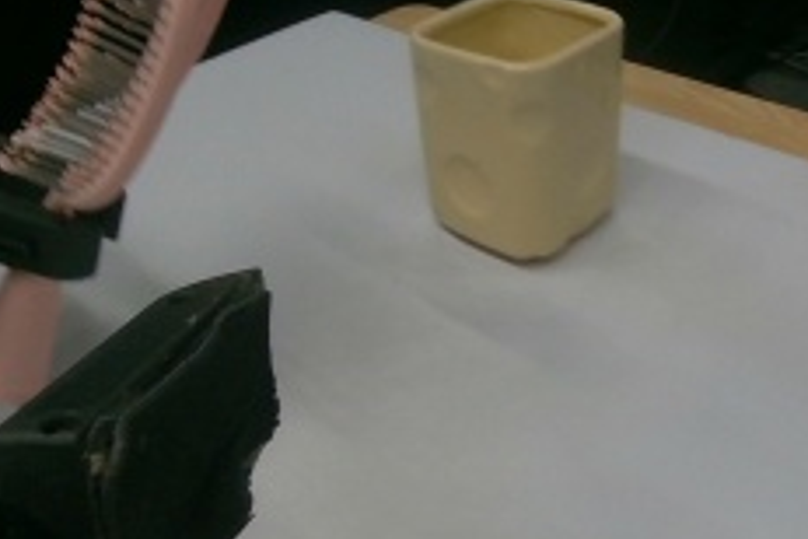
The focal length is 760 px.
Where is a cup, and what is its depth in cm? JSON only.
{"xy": [522, 120], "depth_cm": 33.1}
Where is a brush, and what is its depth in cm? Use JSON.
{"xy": [141, 15], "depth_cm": 21.5}
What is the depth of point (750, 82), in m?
1.91
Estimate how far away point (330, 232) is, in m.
0.42
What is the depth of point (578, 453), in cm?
29.6
